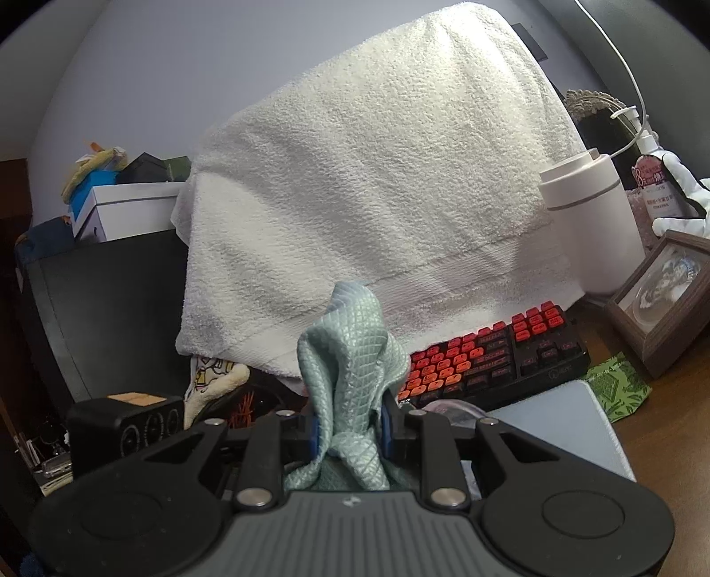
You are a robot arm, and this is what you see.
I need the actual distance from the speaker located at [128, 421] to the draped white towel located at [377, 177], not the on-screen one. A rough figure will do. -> 0.35 m
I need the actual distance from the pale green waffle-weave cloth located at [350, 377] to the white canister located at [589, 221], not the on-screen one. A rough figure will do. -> 0.28 m
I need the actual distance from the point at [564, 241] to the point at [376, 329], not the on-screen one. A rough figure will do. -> 0.28 m
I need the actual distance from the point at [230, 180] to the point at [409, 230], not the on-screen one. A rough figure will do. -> 0.25 m
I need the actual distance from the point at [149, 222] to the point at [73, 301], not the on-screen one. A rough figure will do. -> 0.23 m
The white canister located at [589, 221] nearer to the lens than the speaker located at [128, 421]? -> no
